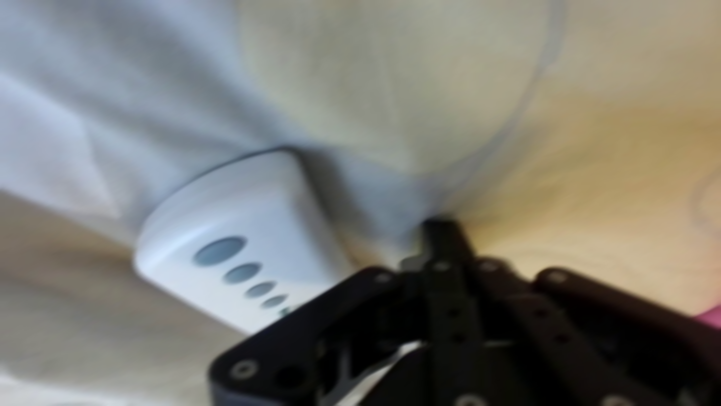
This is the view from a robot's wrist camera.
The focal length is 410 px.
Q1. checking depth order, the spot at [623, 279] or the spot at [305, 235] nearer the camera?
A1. The spot at [305, 235] is closest.

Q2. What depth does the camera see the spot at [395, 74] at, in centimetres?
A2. Approximately 11.2 centimeters.

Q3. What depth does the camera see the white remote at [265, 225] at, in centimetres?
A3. About 12.4 centimeters.

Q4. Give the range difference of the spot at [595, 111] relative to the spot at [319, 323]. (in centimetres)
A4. 2.9 centimeters farther.

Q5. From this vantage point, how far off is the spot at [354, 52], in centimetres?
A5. Approximately 10.6 centimeters.

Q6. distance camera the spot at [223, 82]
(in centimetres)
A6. Close to 10.8 centimeters.

